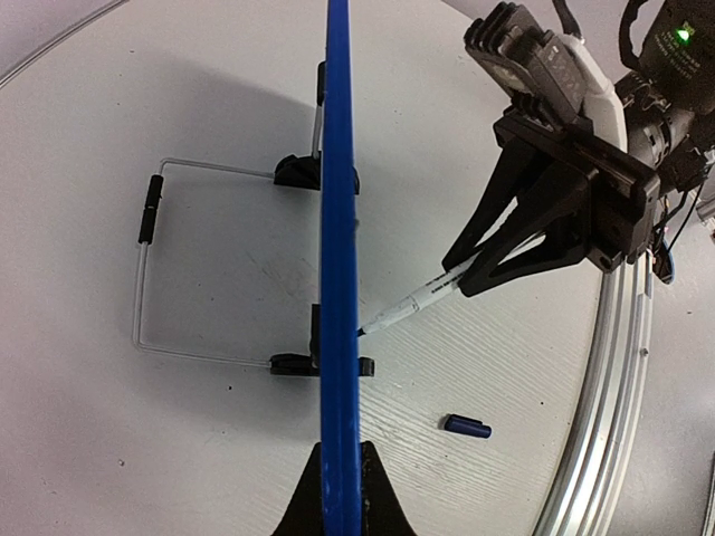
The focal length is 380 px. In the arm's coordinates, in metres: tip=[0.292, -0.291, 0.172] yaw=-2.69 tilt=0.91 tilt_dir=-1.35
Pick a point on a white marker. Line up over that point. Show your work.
White marker: at (442, 285)
Spot straight below the gripper: (279, 435)
Offset right in the image ≈ 0.067 m
Offset up in the image ≈ 0.078 m
Image right, in the arm's axes = (cos(yaw), sin(yaw)) = (cos(-2.69), sin(-2.69)) = (-0.900, -0.436)
Image up, in the arm's axes = (-sin(yaw), cos(yaw)) = (0.436, -0.900)
Move = offset right × image right + offset up × image up = 0.067 × (-0.900, -0.436) + 0.078 × (0.436, -0.900) = (-0.026, -0.099) m
Target = tip + move = (0.292, -0.291) + (-0.026, -0.099) = (0.266, -0.390) m
Distance to move = √((-0.026)² + (-0.099)²) = 0.102 m
Lined up to begin with (within 0.02 m)? 0.102 ≥ 0.02, so no
